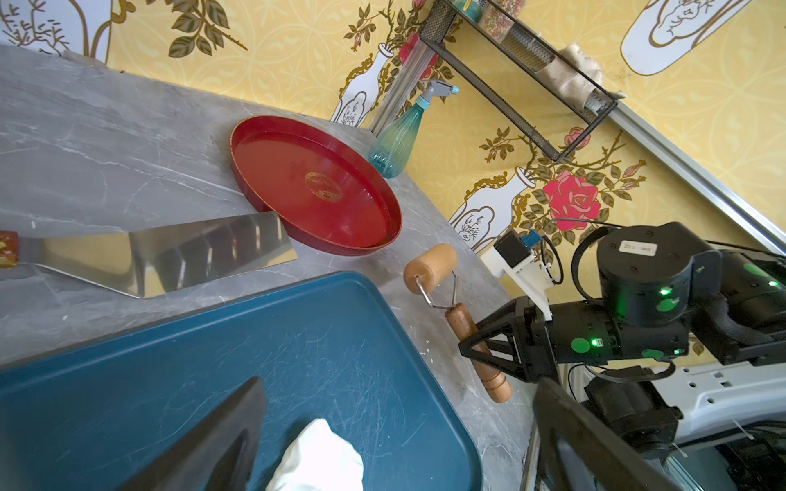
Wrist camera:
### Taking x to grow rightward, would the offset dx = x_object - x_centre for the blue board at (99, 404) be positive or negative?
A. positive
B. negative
B.

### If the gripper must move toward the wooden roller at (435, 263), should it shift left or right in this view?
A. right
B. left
A.

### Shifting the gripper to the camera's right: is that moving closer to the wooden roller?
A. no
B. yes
B.

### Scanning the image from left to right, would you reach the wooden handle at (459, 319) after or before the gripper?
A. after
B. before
A.

